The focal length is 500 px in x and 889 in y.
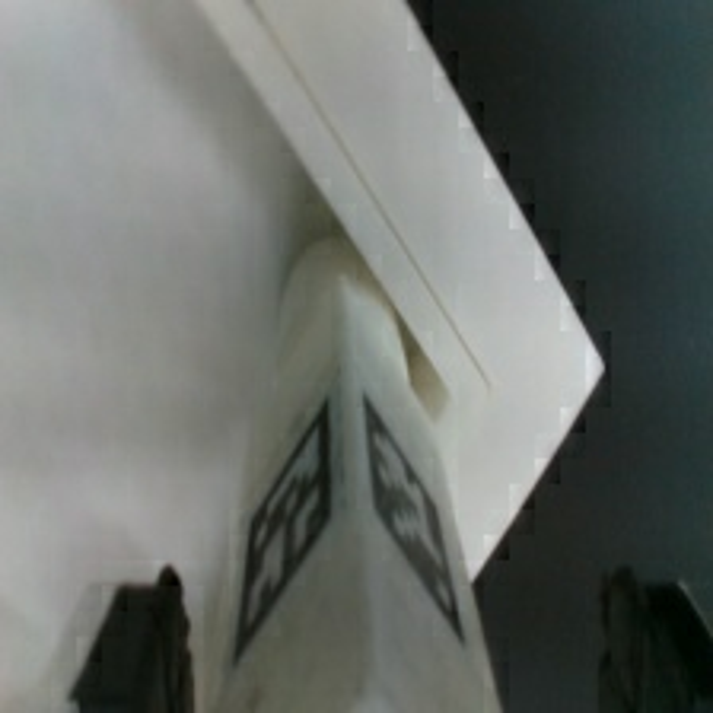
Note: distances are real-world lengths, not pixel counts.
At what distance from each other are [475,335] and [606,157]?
0.177 feet

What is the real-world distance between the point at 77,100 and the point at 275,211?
5.0cm

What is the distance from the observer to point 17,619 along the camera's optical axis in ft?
0.512

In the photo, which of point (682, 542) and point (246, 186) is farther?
point (682, 542)

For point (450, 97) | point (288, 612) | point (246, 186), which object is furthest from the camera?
point (246, 186)

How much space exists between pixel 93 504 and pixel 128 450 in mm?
15

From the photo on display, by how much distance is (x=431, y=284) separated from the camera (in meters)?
0.114

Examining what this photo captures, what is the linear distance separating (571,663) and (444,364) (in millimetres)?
103

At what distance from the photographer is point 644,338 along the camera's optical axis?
0.153 m

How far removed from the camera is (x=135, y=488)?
150 millimetres

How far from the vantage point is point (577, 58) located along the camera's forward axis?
0.133 metres

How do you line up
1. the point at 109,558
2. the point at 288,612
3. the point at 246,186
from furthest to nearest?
the point at 109,558 > the point at 246,186 > the point at 288,612

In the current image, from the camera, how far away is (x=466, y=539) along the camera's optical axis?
0.426ft

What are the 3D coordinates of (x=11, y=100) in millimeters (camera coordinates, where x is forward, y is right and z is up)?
(123, -86, 34)

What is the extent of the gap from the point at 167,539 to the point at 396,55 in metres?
0.107

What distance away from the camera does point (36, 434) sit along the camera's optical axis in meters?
0.143

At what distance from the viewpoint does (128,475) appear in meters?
0.148

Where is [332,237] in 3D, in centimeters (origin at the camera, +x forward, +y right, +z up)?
(13.6, -0.8, 1.7)

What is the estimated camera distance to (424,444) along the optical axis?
10.3 cm

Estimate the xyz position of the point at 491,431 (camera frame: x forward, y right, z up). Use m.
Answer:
(0.124, 0.032, -0.011)

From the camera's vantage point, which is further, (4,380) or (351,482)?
(4,380)

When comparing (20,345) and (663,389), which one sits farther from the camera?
(663,389)
